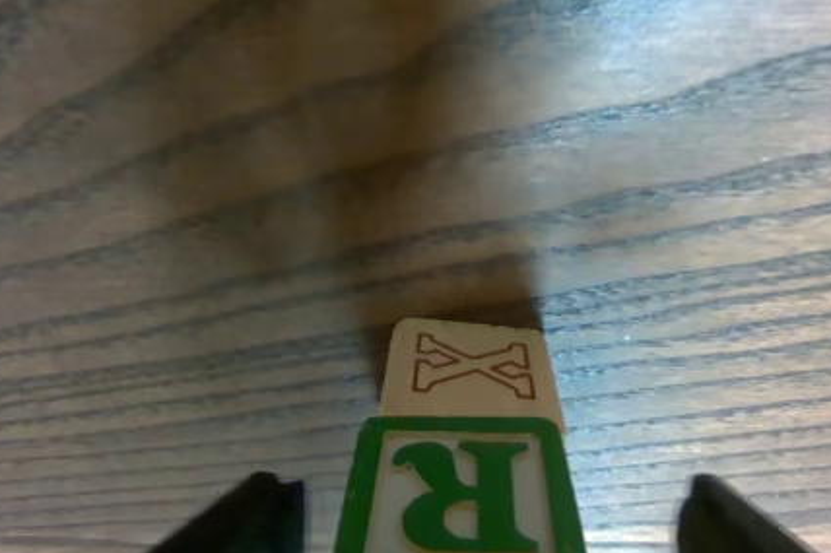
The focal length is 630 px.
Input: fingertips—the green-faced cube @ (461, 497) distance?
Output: Estimated at 15 millimeters.
